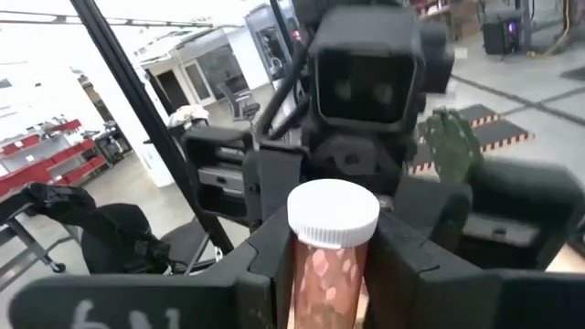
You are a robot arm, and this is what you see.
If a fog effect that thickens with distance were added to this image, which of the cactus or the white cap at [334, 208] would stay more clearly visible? The white cap
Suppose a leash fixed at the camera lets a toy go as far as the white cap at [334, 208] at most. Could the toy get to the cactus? No
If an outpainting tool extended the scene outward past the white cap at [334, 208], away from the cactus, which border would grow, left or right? Left
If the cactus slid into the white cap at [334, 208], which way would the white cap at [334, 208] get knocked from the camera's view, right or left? Left
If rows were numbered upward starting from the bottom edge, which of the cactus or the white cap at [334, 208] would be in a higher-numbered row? The cactus
